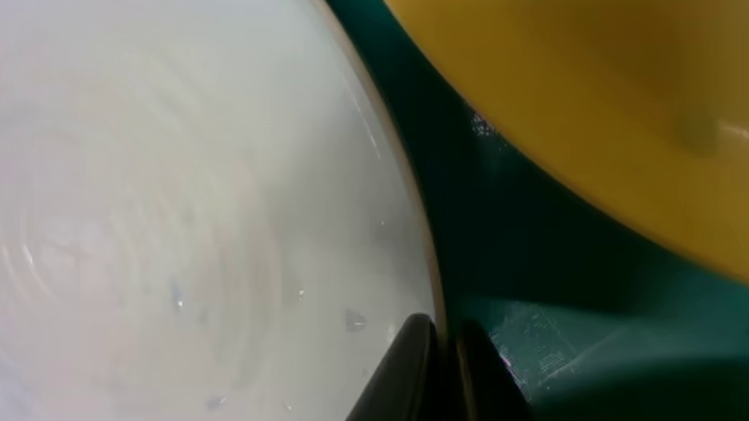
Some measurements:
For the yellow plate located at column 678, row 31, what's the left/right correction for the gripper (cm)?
That's 3.5 centimeters right.
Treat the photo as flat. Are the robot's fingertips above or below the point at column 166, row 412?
In the photo, the robot's fingertips are above the point at column 166, row 412.
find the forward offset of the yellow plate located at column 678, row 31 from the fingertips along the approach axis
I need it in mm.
It's 12 millimeters.
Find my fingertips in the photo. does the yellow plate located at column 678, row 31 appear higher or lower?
The yellow plate located at column 678, row 31 is higher in the photo.
